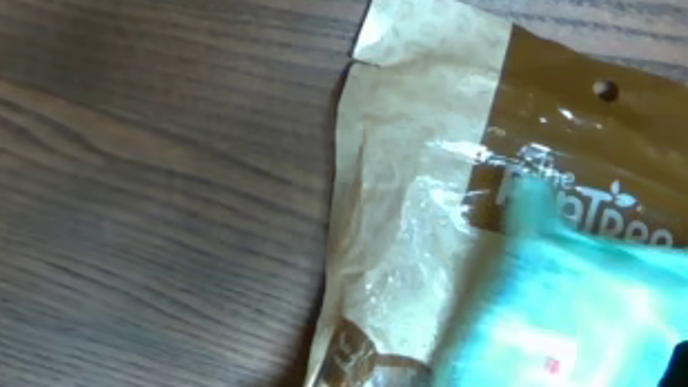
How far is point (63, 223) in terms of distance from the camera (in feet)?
0.781

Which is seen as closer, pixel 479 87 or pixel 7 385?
pixel 479 87

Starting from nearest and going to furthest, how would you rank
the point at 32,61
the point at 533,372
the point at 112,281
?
the point at 533,372
the point at 32,61
the point at 112,281

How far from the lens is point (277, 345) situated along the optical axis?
0.836ft

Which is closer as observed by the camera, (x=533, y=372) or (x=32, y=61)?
(x=533, y=372)

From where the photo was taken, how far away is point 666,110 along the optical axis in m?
0.225

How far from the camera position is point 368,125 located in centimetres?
21.6

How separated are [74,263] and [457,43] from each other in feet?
0.477

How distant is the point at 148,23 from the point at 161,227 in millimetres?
68

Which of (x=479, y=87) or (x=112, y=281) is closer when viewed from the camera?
(x=479, y=87)

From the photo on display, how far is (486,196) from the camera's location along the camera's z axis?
0.213 m

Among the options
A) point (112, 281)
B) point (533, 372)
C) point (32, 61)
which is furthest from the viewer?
point (112, 281)

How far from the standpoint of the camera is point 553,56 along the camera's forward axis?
0.732 ft

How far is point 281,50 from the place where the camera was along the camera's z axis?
8.84 inches

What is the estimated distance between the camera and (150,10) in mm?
219

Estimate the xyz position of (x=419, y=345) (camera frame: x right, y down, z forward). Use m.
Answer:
(0.021, 0.044, 0.218)

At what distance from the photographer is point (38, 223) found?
0.780 feet

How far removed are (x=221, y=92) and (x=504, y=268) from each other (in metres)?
0.101

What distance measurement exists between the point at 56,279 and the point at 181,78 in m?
0.082

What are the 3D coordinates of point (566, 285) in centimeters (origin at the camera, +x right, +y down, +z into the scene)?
(5.8, 2.4, 19.8)

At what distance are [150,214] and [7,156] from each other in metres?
0.050

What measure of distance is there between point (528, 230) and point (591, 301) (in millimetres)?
26

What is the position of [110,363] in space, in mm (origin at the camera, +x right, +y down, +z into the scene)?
(-82, 59, 254)
